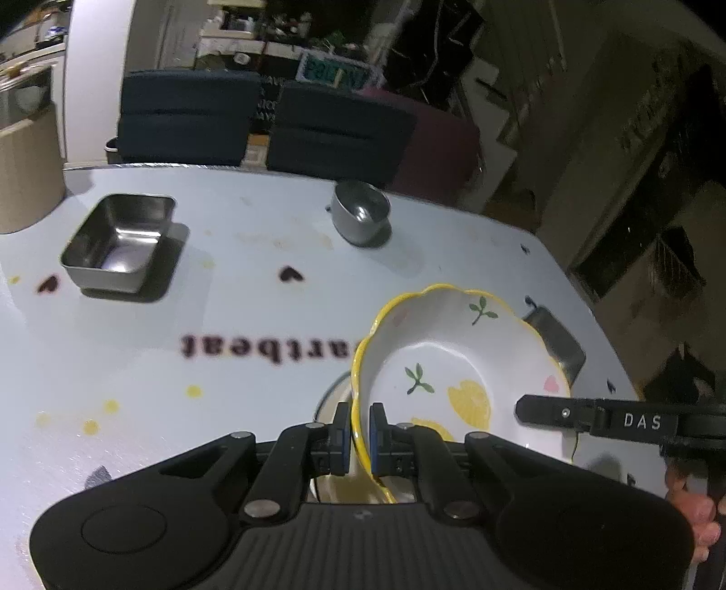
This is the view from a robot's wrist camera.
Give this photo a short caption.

Gripper holding a scalloped bowl over a table

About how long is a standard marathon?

About 42 kilometres, or 26 miles

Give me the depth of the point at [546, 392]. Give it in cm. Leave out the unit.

19.3

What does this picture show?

A black gripper holds a white bowl with a yellow scalloped rim above a white table, with metal containers on the table and dark chairs behind it.

